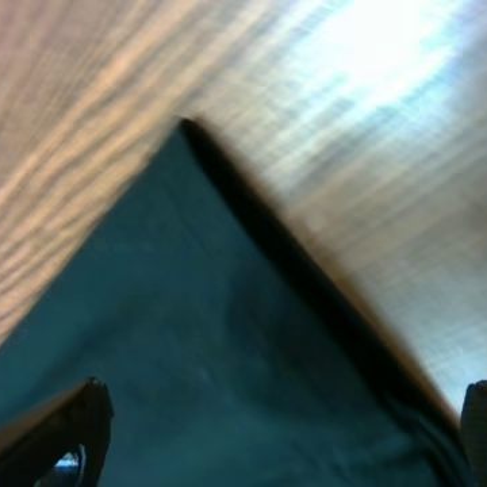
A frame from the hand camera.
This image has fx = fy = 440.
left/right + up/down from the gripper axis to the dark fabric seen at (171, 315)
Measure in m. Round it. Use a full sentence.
The alignment correction needed for the dark fabric seen at (171, 315) in the gripper's frame is 0.05 m to the left and 0.03 m down.

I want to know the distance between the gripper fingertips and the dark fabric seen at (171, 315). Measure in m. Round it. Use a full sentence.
The gap from the gripper tips to the dark fabric seen at (171, 315) is around 0.10 m.

